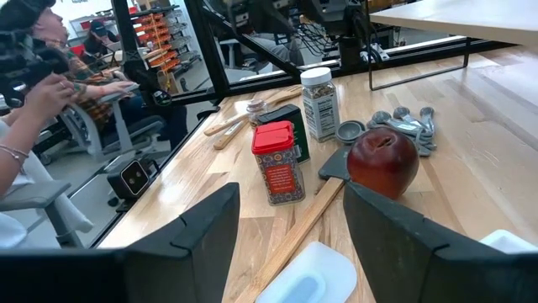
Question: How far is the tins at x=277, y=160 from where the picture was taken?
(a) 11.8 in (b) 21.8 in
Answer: (a)

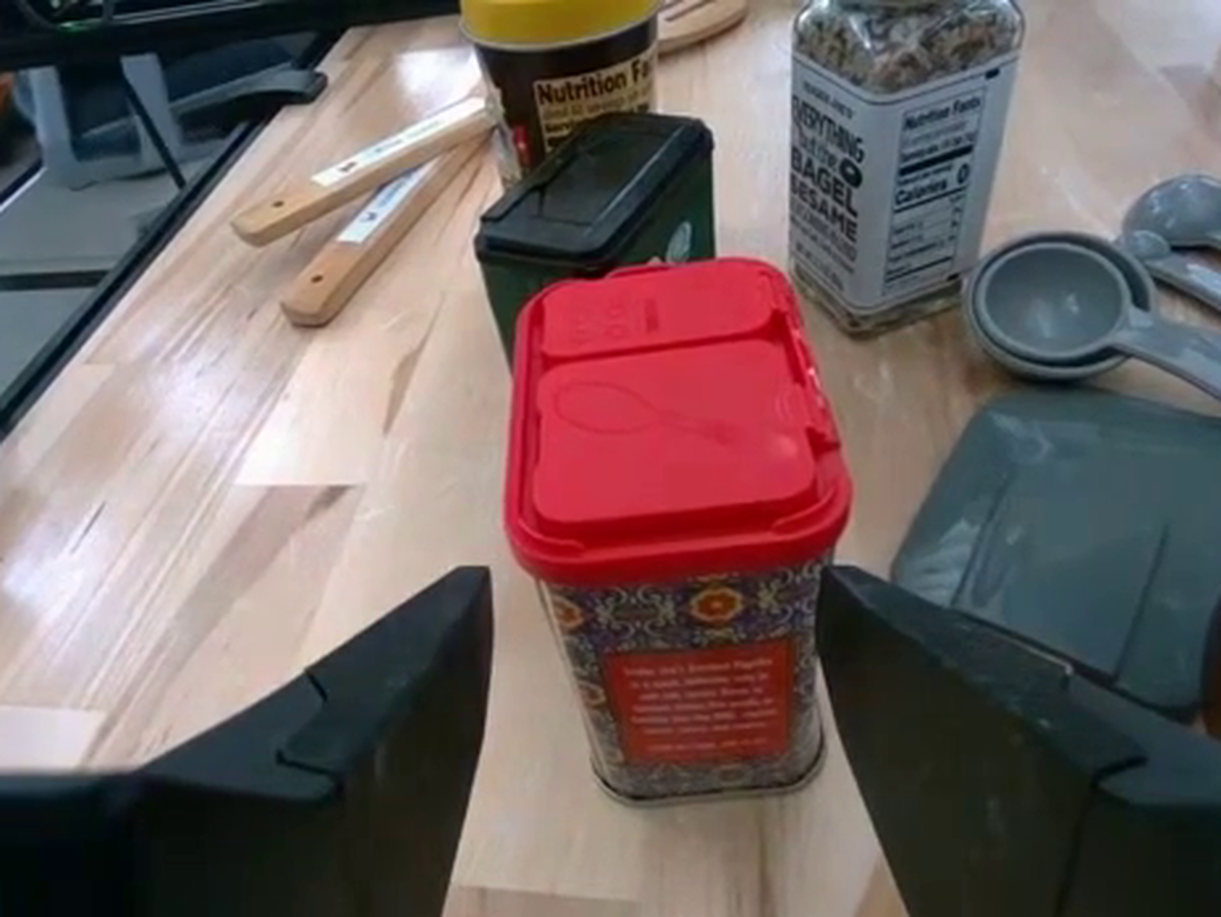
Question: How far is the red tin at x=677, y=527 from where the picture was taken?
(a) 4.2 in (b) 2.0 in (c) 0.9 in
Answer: (a)

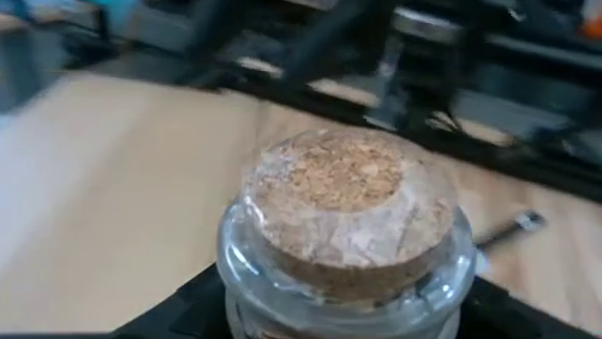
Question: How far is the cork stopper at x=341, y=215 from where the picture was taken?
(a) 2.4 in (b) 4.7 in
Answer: (a)

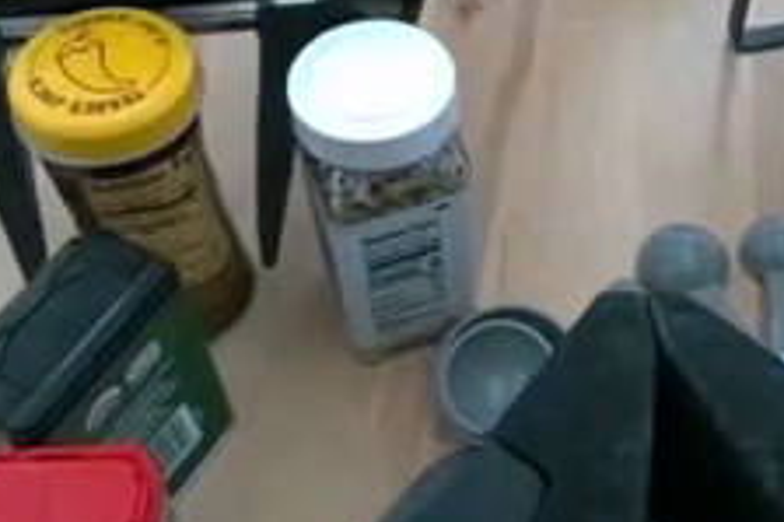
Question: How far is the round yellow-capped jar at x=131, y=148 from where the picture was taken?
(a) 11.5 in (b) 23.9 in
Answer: (a)

